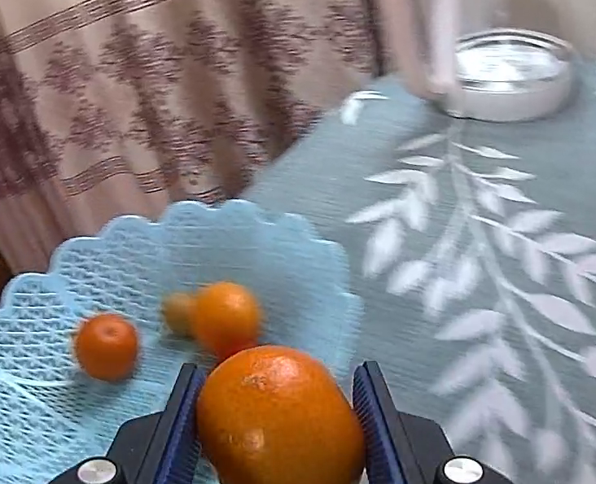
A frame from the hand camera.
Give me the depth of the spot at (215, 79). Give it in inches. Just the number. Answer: 31.7
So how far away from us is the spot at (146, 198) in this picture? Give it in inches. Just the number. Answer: 45.4
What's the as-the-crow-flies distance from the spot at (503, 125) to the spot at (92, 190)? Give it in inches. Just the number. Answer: 42.5
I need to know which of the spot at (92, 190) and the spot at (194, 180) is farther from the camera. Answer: spot at (92, 190)
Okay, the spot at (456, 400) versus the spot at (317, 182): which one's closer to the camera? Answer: spot at (456, 400)
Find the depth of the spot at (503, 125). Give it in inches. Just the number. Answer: 16.1
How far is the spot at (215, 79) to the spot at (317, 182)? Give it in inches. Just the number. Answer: 19.6
